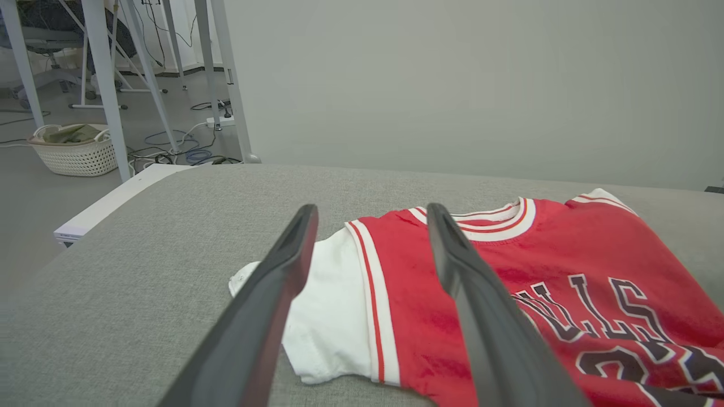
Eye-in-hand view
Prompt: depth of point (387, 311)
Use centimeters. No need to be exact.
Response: Maybe 22 centimeters.

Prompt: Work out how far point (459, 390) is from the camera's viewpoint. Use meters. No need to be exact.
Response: 0.17 meters.

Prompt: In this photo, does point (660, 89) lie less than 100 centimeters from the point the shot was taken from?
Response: Yes.

